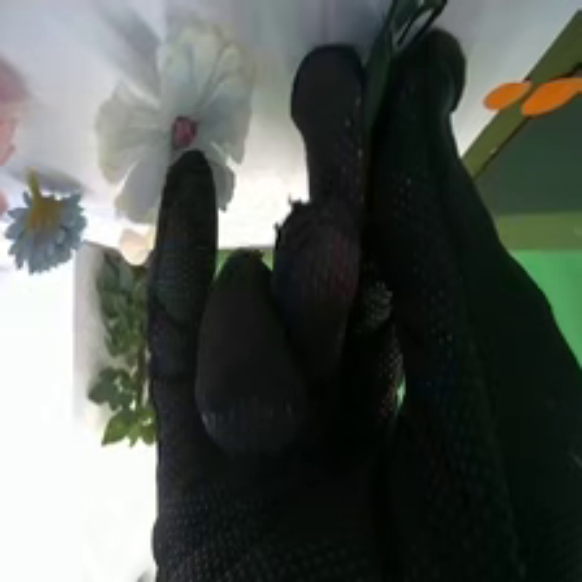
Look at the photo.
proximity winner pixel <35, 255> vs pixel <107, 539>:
pixel <35, 255>
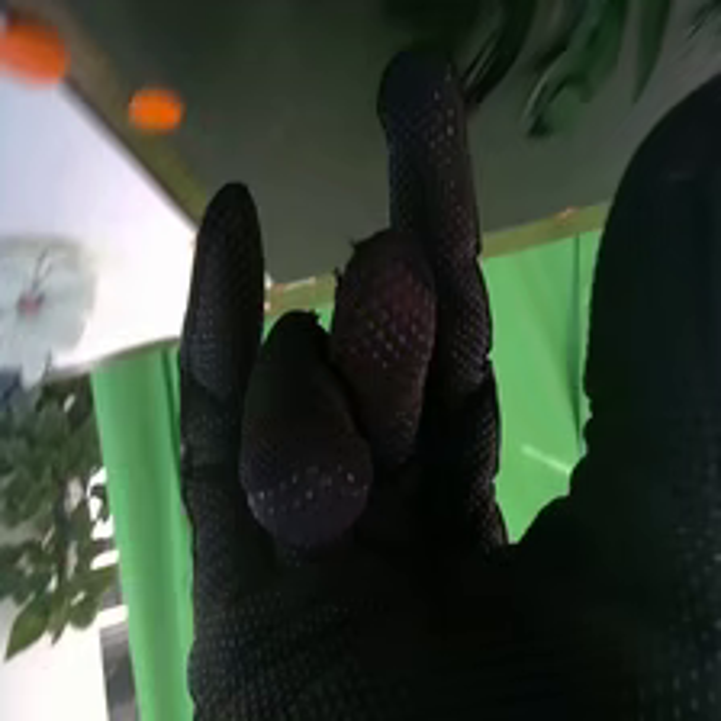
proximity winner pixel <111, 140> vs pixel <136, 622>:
pixel <111, 140>
